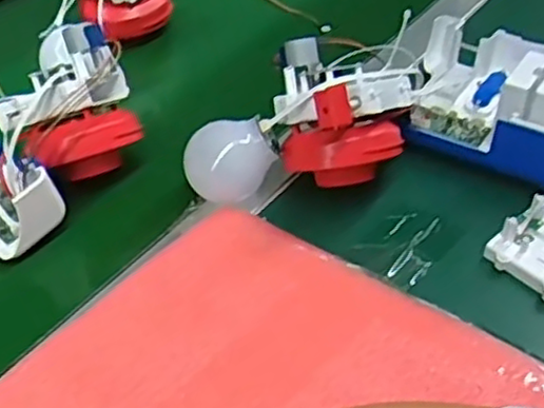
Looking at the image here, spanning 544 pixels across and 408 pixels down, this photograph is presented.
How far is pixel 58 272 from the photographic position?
0.573 m

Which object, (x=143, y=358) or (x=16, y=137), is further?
(x=16, y=137)

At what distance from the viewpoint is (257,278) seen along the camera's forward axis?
495 mm

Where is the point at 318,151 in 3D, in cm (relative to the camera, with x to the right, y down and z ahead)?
(3.4, -3.8, 53.1)

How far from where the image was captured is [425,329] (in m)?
0.455

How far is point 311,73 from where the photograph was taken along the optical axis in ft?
1.859

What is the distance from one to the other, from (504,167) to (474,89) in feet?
0.369

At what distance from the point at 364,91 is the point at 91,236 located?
24.9 centimetres

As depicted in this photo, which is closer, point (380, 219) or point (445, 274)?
point (445, 274)

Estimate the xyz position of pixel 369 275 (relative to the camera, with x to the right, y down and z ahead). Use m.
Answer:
(0.066, 0.049, 0.495)

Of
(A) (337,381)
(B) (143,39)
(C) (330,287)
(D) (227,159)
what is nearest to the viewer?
(A) (337,381)

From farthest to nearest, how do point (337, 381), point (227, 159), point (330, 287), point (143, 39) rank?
point (143, 39) > point (227, 159) > point (330, 287) > point (337, 381)

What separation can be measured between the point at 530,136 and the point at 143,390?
1.053 ft

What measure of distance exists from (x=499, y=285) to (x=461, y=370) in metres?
0.091

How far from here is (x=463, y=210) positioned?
53.0 centimetres

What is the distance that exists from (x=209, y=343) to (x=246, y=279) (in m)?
0.057

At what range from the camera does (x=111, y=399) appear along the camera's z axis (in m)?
0.430

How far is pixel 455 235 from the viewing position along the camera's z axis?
0.519m

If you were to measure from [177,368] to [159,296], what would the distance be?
60 mm

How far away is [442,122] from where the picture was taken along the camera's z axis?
0.610 metres

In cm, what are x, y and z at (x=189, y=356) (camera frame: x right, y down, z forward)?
(-5.1, 9.4, 44.9)

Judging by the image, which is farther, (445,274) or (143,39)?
(143,39)

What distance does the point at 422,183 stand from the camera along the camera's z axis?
0.554 meters
